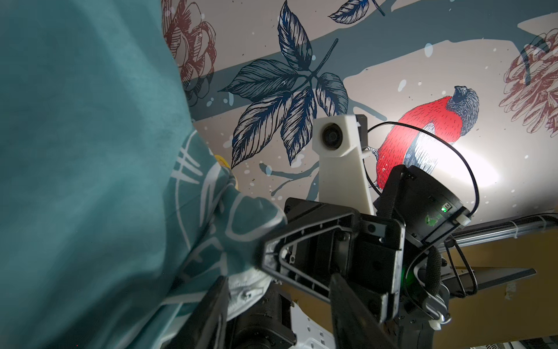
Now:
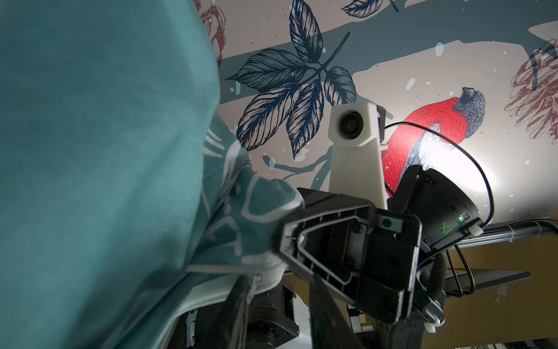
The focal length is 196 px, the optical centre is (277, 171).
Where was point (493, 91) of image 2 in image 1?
[486, 88]
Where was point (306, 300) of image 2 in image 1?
[310, 305]
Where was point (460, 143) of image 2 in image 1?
[456, 141]
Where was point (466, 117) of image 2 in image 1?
[461, 115]
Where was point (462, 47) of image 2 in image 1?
[451, 47]
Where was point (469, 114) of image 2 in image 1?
[463, 112]
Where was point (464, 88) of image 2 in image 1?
[456, 87]
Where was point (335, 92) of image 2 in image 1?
[327, 98]
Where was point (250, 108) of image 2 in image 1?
[244, 117]
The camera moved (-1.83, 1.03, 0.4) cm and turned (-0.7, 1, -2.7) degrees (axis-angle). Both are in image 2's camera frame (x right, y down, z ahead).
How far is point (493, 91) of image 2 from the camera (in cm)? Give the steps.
Same point in image 1: (486, 88)
Lens distortion: small
Corrected for the turn = (486, 88) rotated by (0.7, -1, 2.7) degrees = (483, 96)
Shift in x = 483 - 493 = -10 px
Pixels from centre = 483 - 277 = 206 px
Depth = (focal length * move right - pixels from centre * move ahead) / shift = (196 * (-1.83) - 206 * 0.4) / (-10) = (-358.68 - 82.4) / (-10) = -441.08 / (-10) = 44.1 cm
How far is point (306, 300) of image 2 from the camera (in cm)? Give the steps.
Same point in image 1: (310, 305)
Lens distortion: small, but non-square pixels can throw off triangulation
Estimated depth ≈ 61.4 cm
